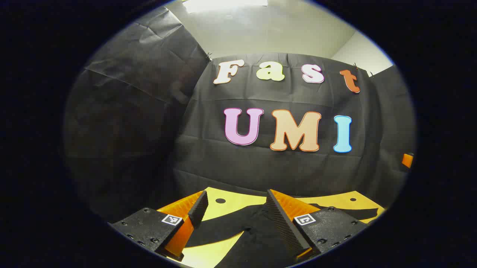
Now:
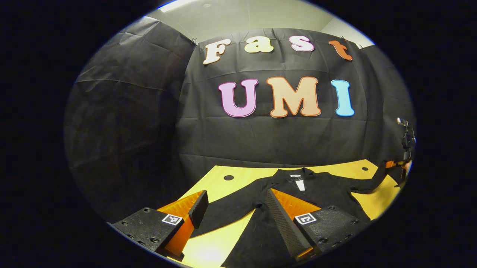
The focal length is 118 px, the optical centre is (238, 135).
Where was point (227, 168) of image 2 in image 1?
[219, 191]
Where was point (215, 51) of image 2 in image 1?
[227, 72]
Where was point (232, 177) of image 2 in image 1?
[224, 200]
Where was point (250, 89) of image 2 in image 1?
[254, 119]
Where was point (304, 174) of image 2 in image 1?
hidden
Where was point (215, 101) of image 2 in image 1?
[218, 124]
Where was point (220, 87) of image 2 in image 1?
[225, 111]
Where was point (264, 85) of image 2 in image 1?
[268, 117]
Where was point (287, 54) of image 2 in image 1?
[296, 85]
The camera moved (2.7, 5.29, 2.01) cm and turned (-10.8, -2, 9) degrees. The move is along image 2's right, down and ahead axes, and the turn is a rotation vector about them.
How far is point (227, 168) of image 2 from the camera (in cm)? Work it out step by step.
Same point in image 1: (219, 191)
Lens distortion: too large to triangulate
Depth: about 64.0 cm
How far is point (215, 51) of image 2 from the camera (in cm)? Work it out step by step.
Same point in image 1: (227, 72)
Lens distortion: too large to triangulate
Depth: about 79.3 cm
